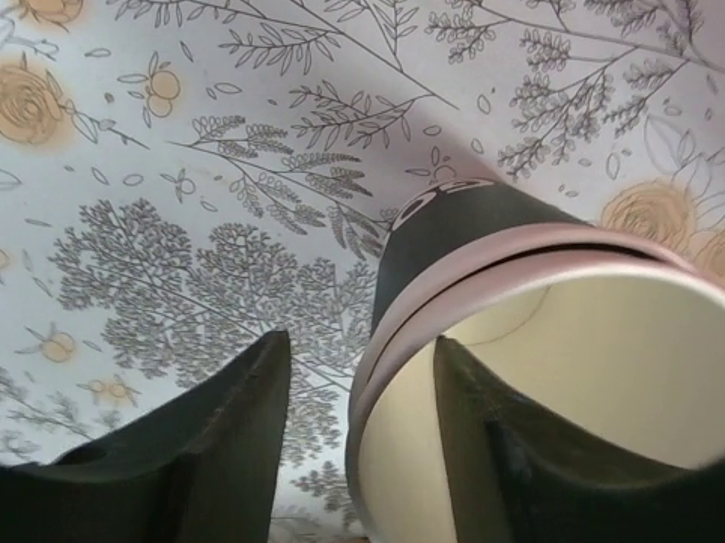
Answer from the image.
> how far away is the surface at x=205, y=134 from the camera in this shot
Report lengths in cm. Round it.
22 cm
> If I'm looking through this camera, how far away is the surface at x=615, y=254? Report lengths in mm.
107 mm
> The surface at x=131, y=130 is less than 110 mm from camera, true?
nope
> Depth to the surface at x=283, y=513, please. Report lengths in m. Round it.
0.28 m
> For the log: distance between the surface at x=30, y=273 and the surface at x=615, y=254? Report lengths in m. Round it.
0.22 m
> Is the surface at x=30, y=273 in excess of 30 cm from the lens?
nope
